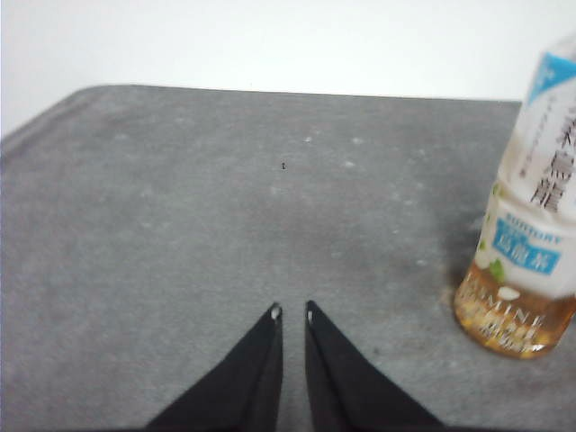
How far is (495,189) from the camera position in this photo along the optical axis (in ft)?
0.755

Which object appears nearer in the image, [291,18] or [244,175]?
[244,175]

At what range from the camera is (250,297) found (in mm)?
294

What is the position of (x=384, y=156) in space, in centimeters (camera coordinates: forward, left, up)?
(49.5, -10.9, 7.3)

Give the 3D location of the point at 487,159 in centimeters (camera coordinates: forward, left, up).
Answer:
(49.1, -23.0, 6.8)

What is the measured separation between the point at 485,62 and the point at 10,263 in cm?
69.1

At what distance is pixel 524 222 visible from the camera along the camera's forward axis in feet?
0.684

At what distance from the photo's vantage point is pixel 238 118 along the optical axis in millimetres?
591

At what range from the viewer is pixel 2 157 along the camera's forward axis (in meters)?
0.468

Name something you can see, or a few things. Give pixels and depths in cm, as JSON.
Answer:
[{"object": "pale jasmine tea bottle", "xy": [530, 217], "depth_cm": 20.5}]

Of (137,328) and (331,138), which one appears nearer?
(137,328)

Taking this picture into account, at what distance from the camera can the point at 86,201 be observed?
1.299 feet

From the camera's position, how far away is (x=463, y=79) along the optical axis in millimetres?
678

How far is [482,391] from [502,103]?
567 mm

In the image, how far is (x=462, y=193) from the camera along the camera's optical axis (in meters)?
0.424

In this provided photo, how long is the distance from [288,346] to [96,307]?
5.36 inches

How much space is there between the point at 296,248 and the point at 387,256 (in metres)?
0.075
